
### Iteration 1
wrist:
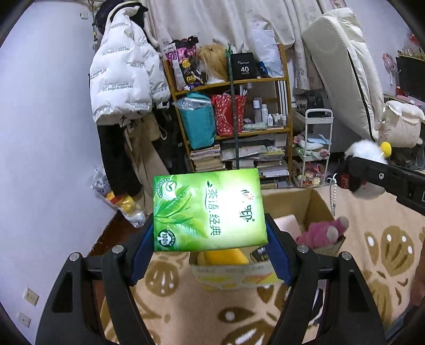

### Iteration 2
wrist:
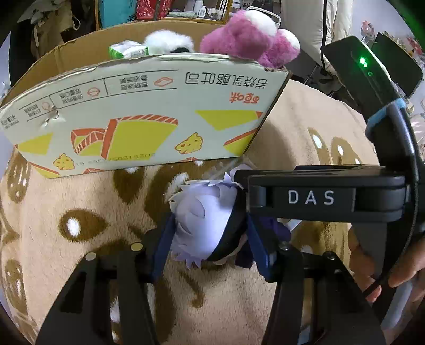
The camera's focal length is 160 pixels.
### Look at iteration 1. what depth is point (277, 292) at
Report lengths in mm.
Maybe 223mm.

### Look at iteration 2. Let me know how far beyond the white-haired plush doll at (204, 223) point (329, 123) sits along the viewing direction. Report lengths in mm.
Depth difference is 188mm.

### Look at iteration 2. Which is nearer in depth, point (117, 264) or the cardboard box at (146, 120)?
Point (117, 264) is nearer the lens.

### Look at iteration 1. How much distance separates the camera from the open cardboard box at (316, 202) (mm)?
The depth is 278mm.

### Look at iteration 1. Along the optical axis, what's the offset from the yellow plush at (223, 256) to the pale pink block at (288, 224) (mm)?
Roughly 44mm farther from the camera.

